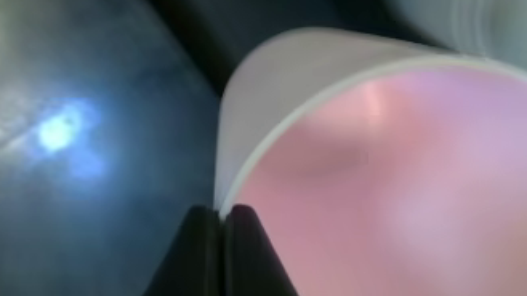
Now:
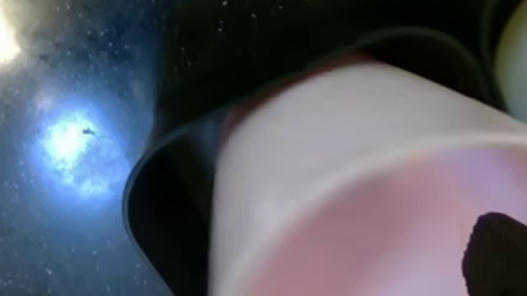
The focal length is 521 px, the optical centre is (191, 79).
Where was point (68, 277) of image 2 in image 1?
[69, 50]
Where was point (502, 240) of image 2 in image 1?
on the gripper
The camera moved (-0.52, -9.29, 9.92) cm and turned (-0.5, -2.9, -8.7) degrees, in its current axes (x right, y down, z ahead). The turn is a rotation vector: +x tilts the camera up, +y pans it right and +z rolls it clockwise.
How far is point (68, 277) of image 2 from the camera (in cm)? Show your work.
Match in image 1: (69, 50)
Lens distortion: small
With the camera's turn undone = (69, 50) rotated by (0.5, 2.9, 8.7) degrees = (102, 30)
Parallax in y = 30 - 277 = -247 px
Pixels from centre = 30 - 79 = -49 px
Depth = (focal length * move down - pixels from centre * move ahead) / parallax = (521 * (-9.29) - (-49) * 9.92) / (-247) = (-4840.09 - (-486.08)) / (-247) = -4354.01 / (-247) = 17.6 cm
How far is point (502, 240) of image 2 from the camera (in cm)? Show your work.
Match in image 1: it moves with the camera, so can't triangulate
Depth by eye: about 8.6 cm
